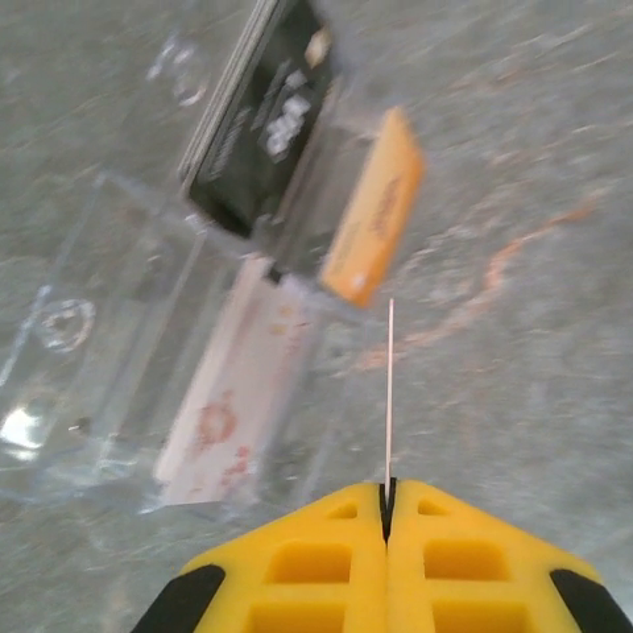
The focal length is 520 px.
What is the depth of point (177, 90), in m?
0.269
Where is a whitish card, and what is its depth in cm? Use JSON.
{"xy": [234, 396], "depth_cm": 19.4}
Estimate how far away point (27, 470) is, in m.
0.236
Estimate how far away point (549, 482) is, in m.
0.263
